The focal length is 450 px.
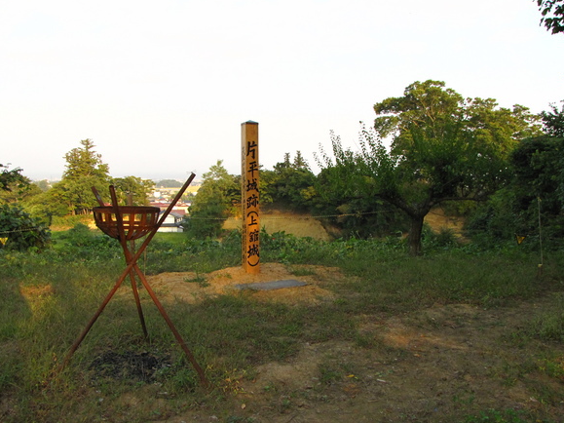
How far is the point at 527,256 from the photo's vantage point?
866 cm

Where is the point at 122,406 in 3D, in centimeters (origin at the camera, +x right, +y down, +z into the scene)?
(-109, 133, 305)

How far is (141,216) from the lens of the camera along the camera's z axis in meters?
3.46

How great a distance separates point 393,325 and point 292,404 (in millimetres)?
2013

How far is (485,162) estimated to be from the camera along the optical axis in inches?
345

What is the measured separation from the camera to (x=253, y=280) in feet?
22.8

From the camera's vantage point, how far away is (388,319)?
5.05 metres

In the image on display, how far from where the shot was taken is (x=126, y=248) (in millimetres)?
3431

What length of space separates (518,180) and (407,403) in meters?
8.59

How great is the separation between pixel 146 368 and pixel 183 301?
6.43 ft

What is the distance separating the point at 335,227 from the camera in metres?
22.4

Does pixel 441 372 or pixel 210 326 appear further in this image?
pixel 210 326

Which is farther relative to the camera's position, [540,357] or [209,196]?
[209,196]

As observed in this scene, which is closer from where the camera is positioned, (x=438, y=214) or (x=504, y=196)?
(x=504, y=196)

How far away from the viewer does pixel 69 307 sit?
194 inches

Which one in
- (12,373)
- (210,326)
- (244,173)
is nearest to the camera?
(12,373)

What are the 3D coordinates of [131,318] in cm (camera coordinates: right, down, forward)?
(-156, 111, 470)

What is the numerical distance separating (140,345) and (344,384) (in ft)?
6.04

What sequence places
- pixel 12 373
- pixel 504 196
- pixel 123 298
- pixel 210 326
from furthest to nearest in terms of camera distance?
pixel 504 196, pixel 123 298, pixel 210 326, pixel 12 373

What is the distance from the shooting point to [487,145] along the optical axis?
942 centimetres

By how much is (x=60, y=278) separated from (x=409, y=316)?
4801 mm

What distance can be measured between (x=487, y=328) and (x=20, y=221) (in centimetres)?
962

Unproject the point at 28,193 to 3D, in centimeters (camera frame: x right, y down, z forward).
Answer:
(-1484, -105, 2648)
